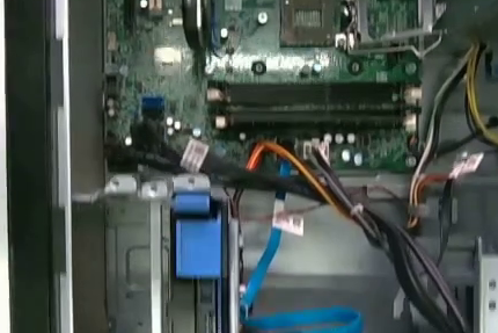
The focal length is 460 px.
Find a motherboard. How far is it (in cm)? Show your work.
Position in the image: (251, 34)
Opposite edges: (107, 49), (418, 49)
Size in the image = 418 - 107 = 311 px
Real size ≈ 23.6 cm
Distance from the camera = focal length * real size / size in the image = 460 * 23.6 / 311 = 34.9 cm
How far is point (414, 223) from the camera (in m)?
0.33
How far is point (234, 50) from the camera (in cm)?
35.7
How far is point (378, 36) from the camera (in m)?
0.35
